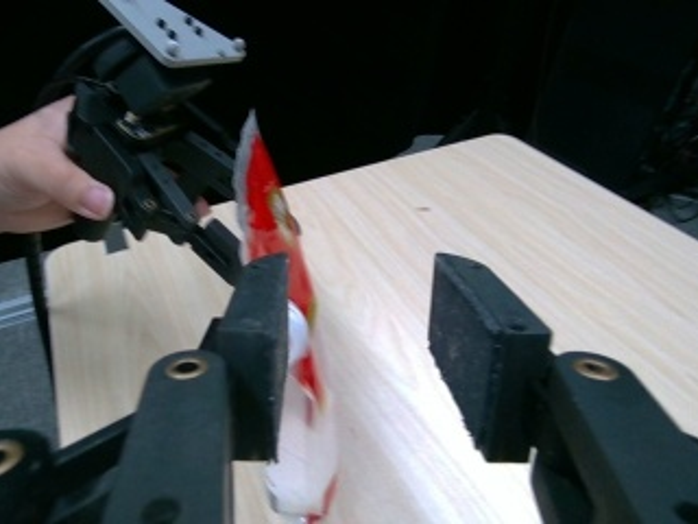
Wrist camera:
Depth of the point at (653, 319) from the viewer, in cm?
41 centimetres
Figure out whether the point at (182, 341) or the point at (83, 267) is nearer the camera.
the point at (182, 341)
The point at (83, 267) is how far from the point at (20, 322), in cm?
92 centimetres
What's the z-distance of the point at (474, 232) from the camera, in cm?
50 centimetres
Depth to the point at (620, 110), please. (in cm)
142 centimetres
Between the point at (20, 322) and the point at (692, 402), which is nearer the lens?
the point at (692, 402)
